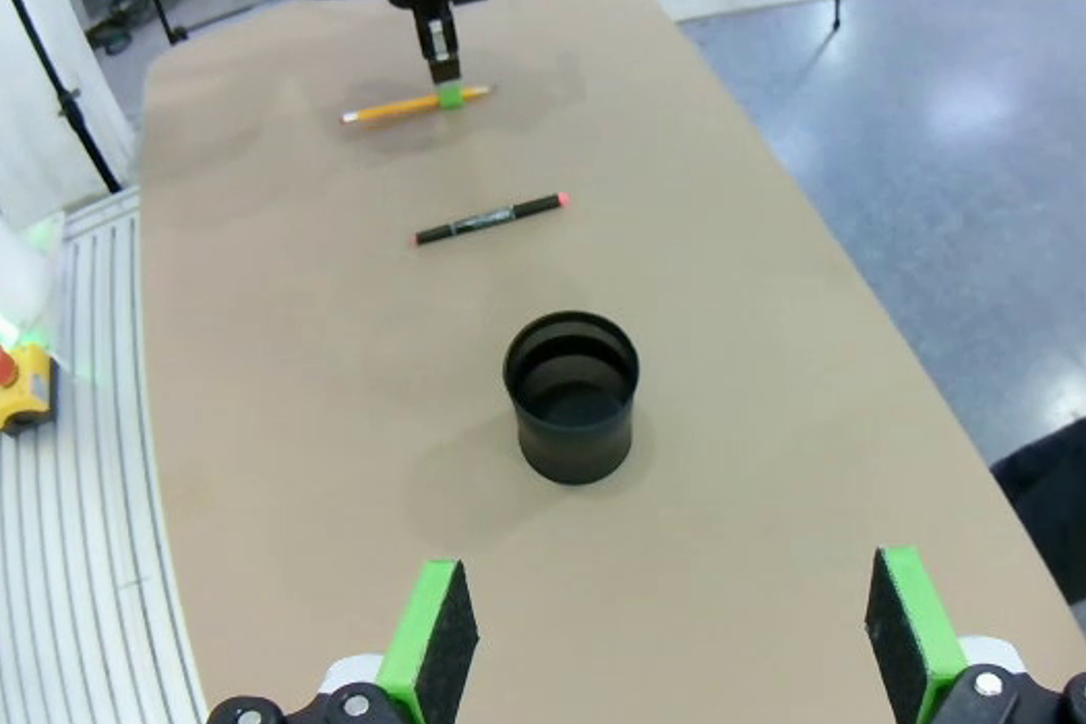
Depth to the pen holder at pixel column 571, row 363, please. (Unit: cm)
51.7
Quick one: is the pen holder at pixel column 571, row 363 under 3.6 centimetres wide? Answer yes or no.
no
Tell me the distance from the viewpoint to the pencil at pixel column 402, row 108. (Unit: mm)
680
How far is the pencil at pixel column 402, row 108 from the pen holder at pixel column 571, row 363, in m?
0.354
